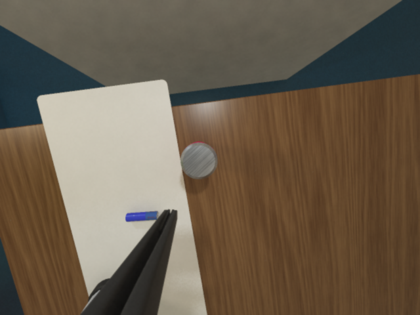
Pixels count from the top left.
What distance is point [252, 98] from the camera at, in meters? Format: JSON
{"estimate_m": 0.360}
How far does the camera sit from the battery at [142, 216], in meters? Format: JSON
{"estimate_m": 0.352}
What's the depth of the can at [198, 160] in this frame, in meters? Format: JSON
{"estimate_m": 0.232}
Compute the depth of point [215, 123] in camera coordinates. Use meters. Format: JSON
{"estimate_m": 0.360}
How far does the camera sit from point [343, 91], in meters? Format: JSON
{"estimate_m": 0.372}
Has point [88, 99] got more than 0.26 meters of space between it and the camera? Format: JSON
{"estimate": true}
Work out how far point [285, 101] is from the camera's viewpoint. Use meters. Format: JSON
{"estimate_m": 0.366}
